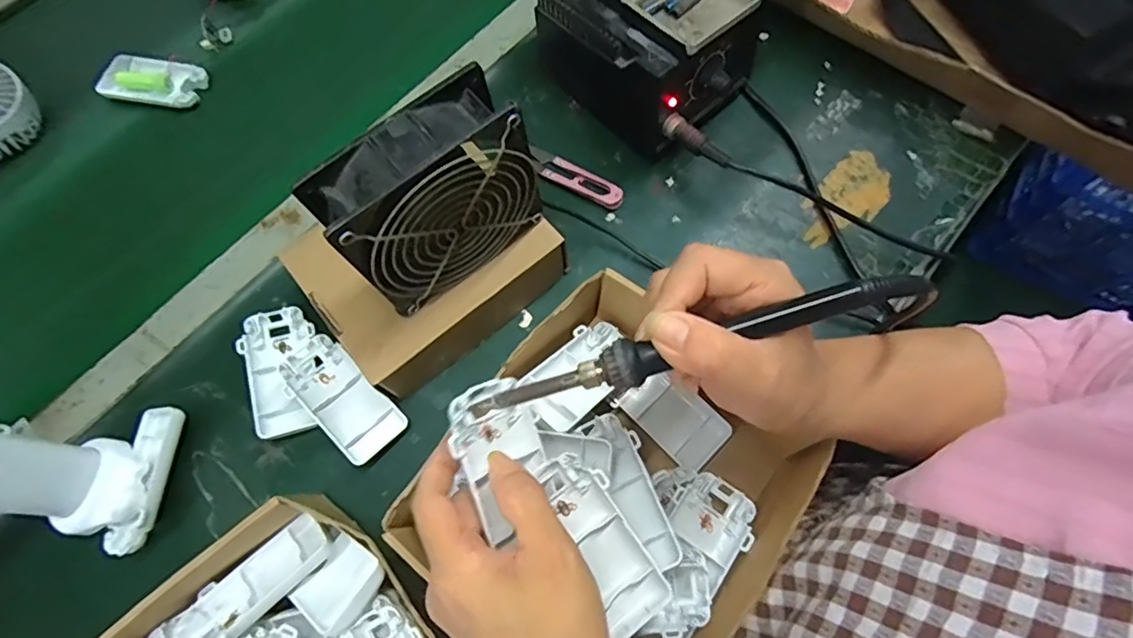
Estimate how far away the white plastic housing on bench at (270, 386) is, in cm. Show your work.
Edges: (268, 311), (298, 432)
Actual size ≈ 9.2 cm
Size in the image = √((298 - 268)² + (432 - 311)²) = 125 px
Focal length ≈ 570 px
Depth = focal length · actual size / size in the image = 570 · 9.2 / 125 = 42.0 cm
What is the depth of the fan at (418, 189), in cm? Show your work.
Edges: (331, 247), (519, 112)
Actual size ≈ 13.8 cm
Size in the image = √((519 - 331)² + (247 - 112)²) = 231 px
Depth = focal length · actual size / size in the image = 570 · 13.8 / 231 = 34.1 cm
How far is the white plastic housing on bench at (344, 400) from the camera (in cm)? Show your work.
Edges: (298, 349), (385, 447)
Actual size ≈ 9.3 cm
Size in the image = √((385 - 298)² + (447 - 349)²) = 131 px
Depth = focal length · actual size / size in the image = 570 · 9.3 / 131 = 40.5 cm
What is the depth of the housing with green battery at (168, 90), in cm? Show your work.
Edges: (102, 73), (206, 89)
Actual size ≈ 9.8 cm
Size in the image = √((206 - 102)² + (89 - 73)²) = 105 px
Depth = focal length · actual size / size in the image = 570 · 9.8 / 105 = 53.2 cm
